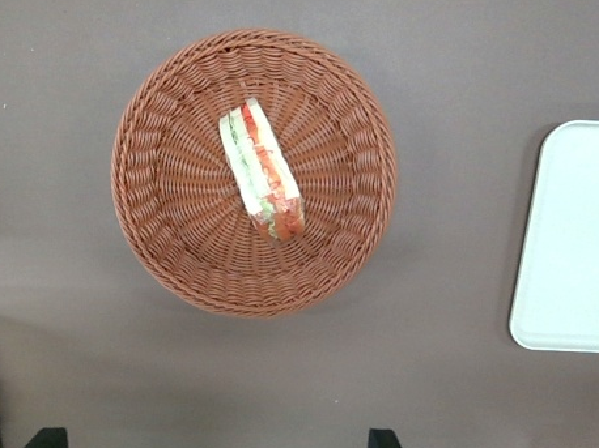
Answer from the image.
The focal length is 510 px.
The true width of the basket is 29cm.
As the crow flies, the sandwich seen at (x=260, y=170) to the basket seen at (x=166, y=234) is 16cm.
The sandwich has a width of 5cm.
Between the sandwich and the basket, the lens is nearest to the sandwich.
The length of the sandwich is about 15cm.
